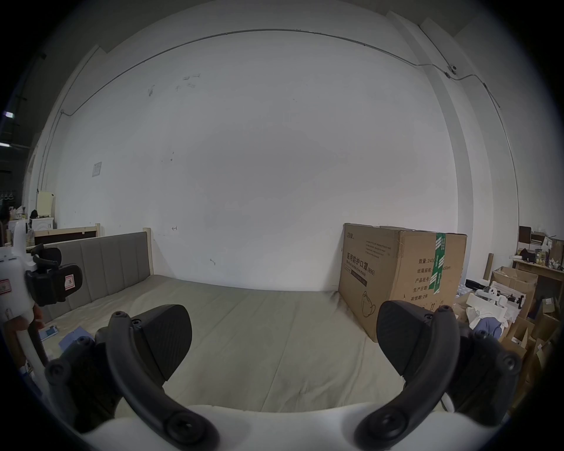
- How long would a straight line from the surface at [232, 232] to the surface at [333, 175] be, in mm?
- 812 millimetres
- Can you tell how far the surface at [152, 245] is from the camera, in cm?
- 111.8 centimetres
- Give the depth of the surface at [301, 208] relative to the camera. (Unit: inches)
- 44.1 inches
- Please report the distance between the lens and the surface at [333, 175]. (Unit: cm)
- 110.5 centimetres
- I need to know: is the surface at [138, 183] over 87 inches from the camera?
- No
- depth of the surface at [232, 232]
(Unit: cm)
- 112.5 centimetres
